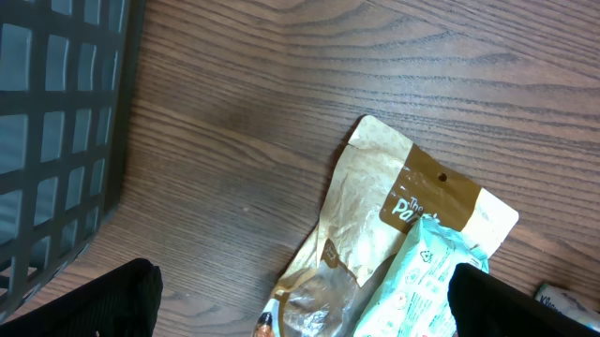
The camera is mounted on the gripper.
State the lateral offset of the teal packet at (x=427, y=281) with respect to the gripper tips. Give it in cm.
right: 9cm

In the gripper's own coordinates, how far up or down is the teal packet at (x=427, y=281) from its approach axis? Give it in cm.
down: 9cm

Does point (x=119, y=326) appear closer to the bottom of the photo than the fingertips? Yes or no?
yes

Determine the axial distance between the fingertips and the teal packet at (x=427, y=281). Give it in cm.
9cm

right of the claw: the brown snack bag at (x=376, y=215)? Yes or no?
yes

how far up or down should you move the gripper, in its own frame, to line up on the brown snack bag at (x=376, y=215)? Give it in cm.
down: 5cm

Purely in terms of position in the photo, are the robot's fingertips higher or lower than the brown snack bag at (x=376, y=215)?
lower

